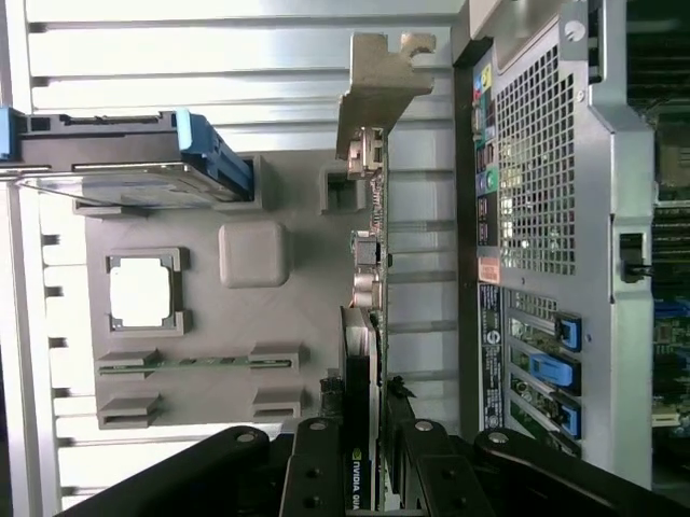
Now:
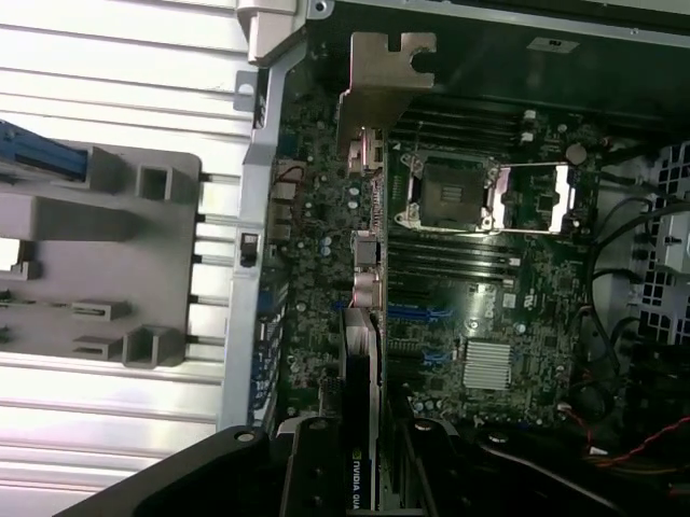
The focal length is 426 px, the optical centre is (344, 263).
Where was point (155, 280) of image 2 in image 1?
[335, 313]
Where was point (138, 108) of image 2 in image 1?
[285, 103]
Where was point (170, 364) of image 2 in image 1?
hidden
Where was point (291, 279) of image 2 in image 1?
hidden
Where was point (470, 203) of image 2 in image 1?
out of view
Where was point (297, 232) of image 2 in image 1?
hidden
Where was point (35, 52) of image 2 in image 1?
[151, 52]
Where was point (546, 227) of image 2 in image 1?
out of view
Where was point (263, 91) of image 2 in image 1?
[596, 30]
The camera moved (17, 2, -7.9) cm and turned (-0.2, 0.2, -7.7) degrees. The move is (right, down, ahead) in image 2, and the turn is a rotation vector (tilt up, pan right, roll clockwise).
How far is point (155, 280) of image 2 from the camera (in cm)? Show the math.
Match in image 1: (335, 313)
Lens distortion: small
With the camera's turn undone = (335, 313) rotated by (0.2, -0.2, 7.7) degrees = (327, 310)
Shift in x = 327 - 155 = 172 px
Pixels from centre = 327 - 344 = -17 px
Depth = (focal length × move right - pixels from centre × move ahead) / shift = (426 × 17 - (-17) × (-7.9)) / 172 = (7242 - 134.3) / 172 = 7107.7 / 172 = 41.3 cm
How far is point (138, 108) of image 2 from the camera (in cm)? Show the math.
Match in image 1: (285, 103)
Lens distortion: small
With the camera's turn undone = (285, 103) rotated by (0.2, -0.2, 7.7) degrees = (306, 95)
Shift in x = 306 - 138 = 168 px
Pixels from centre = 306 - 344 = -38 px
Depth = (focal length × move right - pixels from centre × move ahead) / shift = (426 × 17 - (-38) × (-7.9)) / 168 = (7242 - 300.2) / 168 = 6941.8 / 168 = 41.3 cm
